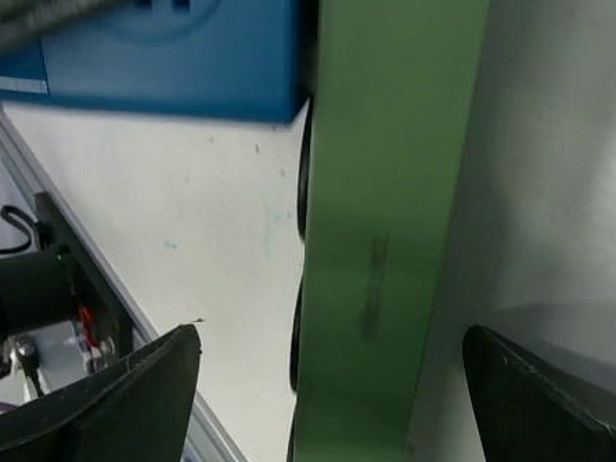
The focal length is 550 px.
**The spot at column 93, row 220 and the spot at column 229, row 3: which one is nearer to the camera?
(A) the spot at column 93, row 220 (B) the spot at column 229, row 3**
(B)

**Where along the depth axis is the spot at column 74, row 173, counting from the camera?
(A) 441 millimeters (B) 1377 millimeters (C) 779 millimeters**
(A)

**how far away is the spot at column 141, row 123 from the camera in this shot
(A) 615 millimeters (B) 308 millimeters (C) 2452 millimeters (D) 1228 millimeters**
(B)

